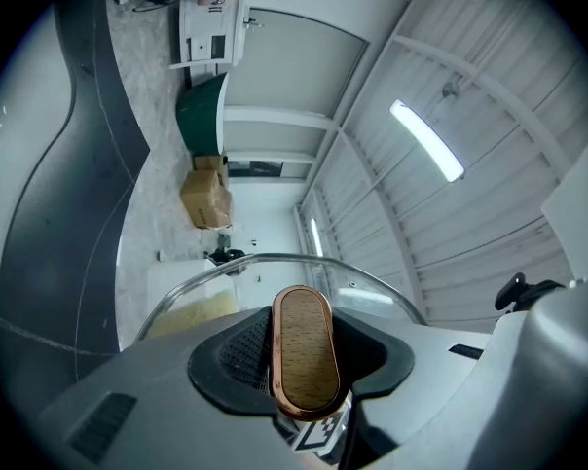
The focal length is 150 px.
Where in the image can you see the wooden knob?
[305,349]

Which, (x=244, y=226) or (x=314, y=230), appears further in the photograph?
(x=244, y=226)

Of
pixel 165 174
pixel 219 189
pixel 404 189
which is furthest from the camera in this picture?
pixel 219 189

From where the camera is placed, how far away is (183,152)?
5.693 ft

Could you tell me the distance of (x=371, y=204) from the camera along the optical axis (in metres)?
2.34

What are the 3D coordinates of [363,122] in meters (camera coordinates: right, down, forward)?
(1.258, -2.071, 2.156)

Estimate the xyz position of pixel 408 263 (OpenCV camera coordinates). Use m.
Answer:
(1.486, 0.370, 1.617)

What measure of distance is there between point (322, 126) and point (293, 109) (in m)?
0.68

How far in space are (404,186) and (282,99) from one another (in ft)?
8.07

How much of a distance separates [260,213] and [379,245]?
386.2 cm

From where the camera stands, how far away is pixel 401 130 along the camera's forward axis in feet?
5.00

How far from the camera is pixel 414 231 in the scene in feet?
5.33

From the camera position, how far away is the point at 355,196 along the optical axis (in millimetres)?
2712

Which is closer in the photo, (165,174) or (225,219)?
(165,174)

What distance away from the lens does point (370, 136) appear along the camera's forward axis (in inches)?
82.86

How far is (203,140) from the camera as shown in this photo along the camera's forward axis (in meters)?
1.77

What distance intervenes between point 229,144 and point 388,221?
3252 mm

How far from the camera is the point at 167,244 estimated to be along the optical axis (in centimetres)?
140.1
